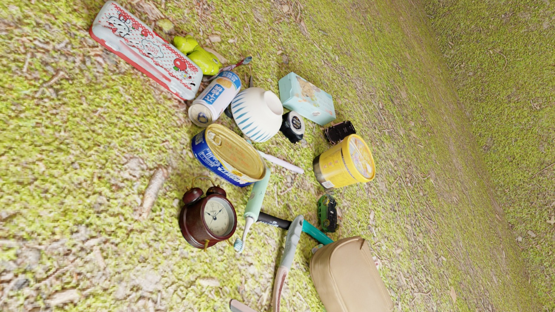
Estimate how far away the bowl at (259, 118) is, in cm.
81.9
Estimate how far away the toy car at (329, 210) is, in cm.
91.2
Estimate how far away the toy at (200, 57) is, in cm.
77.7
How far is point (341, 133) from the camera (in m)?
1.090
